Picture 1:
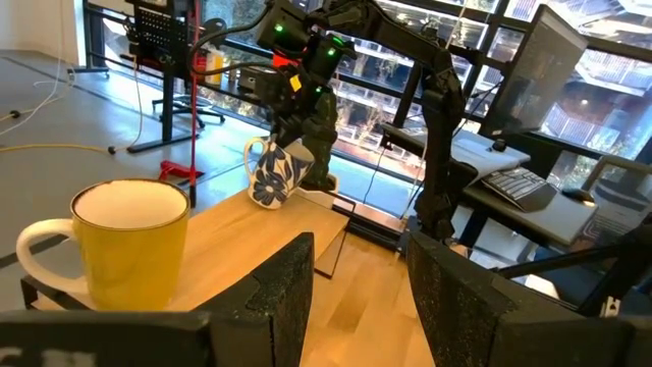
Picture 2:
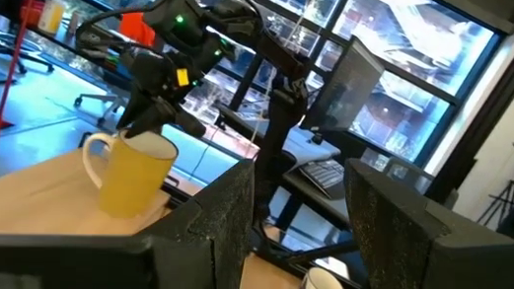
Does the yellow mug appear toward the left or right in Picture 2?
Left

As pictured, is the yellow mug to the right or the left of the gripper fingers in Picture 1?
Left

